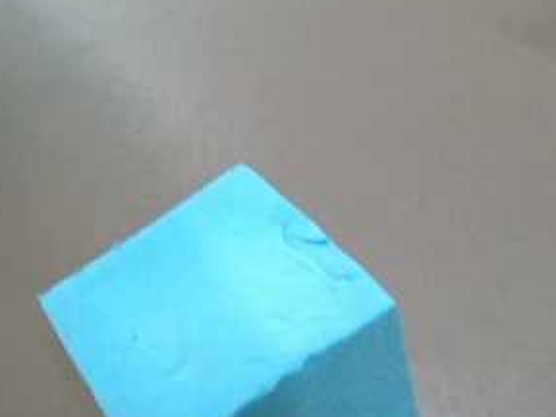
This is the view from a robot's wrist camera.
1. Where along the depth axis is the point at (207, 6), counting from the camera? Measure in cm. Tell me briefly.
37 centimetres.
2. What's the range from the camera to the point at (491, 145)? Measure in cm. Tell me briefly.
That's 26 centimetres.
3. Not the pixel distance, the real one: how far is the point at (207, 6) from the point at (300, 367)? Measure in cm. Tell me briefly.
About 26 centimetres.
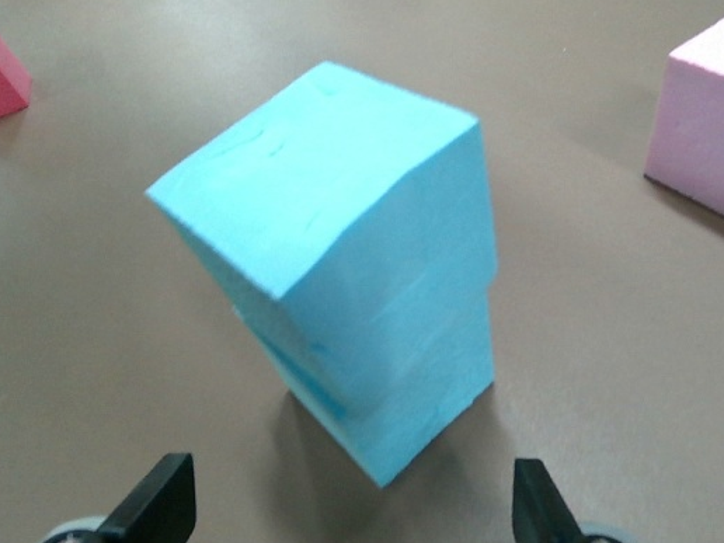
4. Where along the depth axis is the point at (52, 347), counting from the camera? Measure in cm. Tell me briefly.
29 centimetres.
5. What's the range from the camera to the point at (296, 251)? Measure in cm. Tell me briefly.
That's 11 centimetres.
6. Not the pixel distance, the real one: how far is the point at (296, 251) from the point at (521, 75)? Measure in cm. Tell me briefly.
About 29 centimetres.
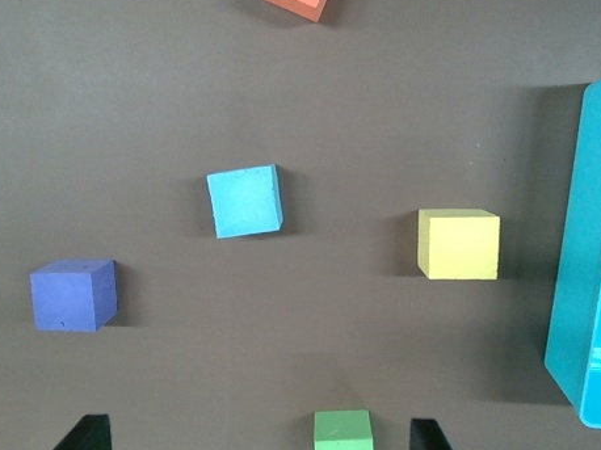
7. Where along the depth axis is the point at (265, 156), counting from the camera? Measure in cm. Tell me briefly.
53 centimetres.
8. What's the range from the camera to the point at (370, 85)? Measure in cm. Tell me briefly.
That's 51 centimetres.
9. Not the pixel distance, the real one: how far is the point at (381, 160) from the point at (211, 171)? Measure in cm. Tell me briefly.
About 18 centimetres.
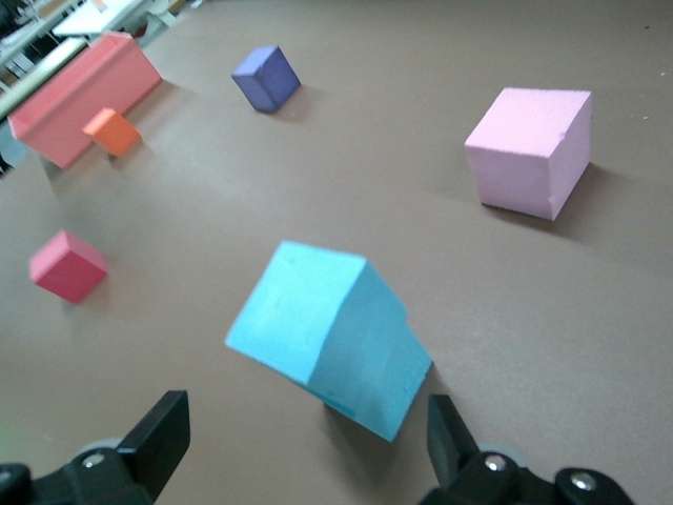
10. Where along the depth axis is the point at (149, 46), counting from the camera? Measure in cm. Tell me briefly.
122 centimetres.
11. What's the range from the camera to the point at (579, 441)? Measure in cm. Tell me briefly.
That's 22 centimetres.
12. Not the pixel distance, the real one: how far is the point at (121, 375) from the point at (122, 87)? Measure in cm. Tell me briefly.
About 74 centimetres.
